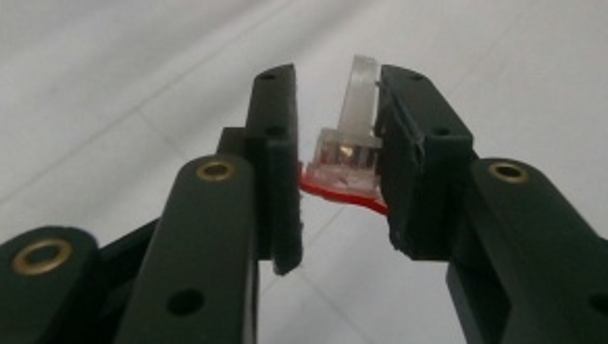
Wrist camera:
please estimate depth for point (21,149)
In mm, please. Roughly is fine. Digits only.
176
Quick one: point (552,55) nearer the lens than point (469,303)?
No.
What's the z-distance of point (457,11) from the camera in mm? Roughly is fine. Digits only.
249
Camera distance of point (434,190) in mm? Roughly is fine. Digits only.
87
